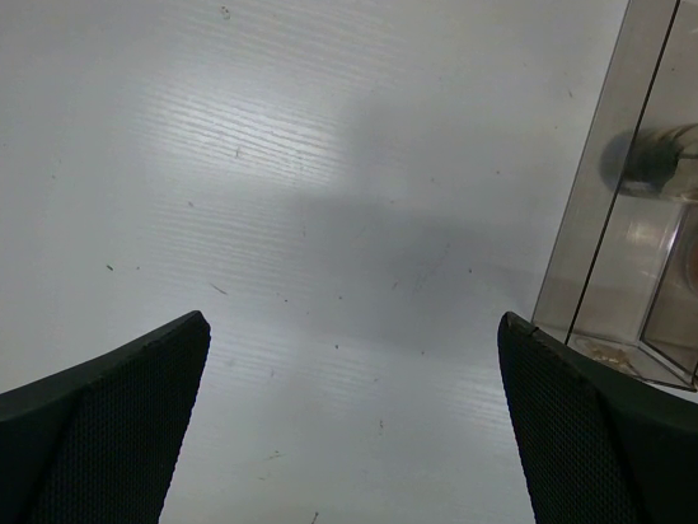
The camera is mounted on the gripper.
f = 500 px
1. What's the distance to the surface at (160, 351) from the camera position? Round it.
12 centimetres.
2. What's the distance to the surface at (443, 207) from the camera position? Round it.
32 centimetres.
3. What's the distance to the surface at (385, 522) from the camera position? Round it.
37 centimetres.
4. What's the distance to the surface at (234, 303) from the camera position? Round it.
33 centimetres.
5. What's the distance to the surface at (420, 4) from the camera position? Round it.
29 centimetres.
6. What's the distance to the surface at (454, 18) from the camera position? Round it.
29 centimetres.
